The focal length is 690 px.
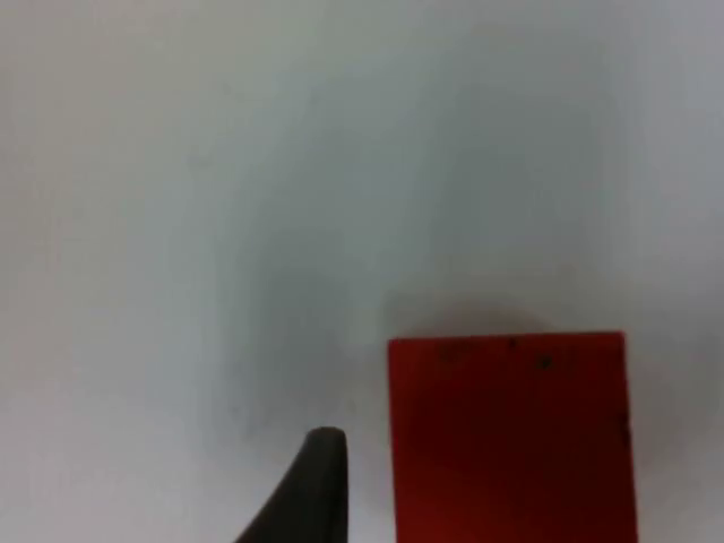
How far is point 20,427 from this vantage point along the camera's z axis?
0.193 m

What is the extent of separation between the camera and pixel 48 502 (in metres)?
0.190

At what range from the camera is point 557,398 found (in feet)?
0.477

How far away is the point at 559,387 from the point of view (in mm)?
146

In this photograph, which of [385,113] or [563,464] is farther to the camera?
[385,113]

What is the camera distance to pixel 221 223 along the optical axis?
0.197 m

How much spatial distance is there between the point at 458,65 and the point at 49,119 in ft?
0.393

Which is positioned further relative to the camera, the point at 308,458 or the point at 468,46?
the point at 468,46

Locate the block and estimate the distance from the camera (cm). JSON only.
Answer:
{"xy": [509, 434], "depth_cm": 14.6}

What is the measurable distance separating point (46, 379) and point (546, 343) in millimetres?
136

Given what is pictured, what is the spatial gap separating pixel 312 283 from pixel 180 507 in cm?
7.1

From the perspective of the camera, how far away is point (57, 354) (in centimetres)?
19.5

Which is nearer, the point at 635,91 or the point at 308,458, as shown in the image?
the point at 308,458

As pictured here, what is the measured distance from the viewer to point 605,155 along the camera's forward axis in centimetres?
19.4

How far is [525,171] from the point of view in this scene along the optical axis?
0.195m

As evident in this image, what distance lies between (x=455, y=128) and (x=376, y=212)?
0.108 ft

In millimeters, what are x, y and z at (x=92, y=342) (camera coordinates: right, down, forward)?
(-75, 14, 195)

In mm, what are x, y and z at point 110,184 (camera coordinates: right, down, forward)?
(-72, -31, 200)
